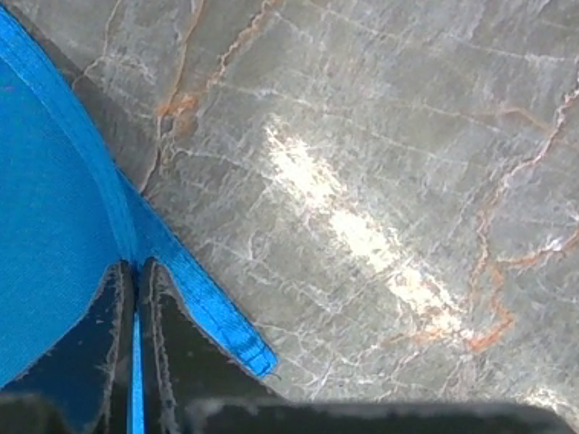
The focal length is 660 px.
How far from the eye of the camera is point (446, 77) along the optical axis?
0.170 meters

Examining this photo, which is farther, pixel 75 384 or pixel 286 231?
pixel 286 231

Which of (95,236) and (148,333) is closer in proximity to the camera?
(148,333)

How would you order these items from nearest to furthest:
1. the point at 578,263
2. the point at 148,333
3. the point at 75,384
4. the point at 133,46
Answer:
the point at 75,384 → the point at 148,333 → the point at 133,46 → the point at 578,263

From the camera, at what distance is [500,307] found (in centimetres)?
18.8

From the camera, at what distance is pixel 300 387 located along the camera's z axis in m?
0.186

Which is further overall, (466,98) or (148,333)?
(466,98)

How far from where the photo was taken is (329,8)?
162 mm

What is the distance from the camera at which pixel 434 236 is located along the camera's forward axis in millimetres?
180

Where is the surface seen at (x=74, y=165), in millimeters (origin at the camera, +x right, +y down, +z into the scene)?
(-54, -13, 159)

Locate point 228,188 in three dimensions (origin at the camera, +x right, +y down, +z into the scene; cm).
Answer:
(-1.6, -0.7, 17.0)

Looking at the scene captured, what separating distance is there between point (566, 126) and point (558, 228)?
2.6cm

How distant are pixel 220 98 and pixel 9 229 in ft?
0.208

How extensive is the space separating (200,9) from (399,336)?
10.0 centimetres

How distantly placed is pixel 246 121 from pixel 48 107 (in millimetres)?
49

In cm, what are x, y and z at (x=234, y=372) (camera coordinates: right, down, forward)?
(-0.7, 2.0, 8.8)

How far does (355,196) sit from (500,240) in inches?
1.53

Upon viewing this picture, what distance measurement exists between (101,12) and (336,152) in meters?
0.068

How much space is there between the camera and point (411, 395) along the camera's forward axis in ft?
0.627

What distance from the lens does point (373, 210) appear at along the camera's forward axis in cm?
17.6

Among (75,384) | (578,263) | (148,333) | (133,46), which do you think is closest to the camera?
(75,384)

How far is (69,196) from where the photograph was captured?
6.31 inches

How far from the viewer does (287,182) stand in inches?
6.74
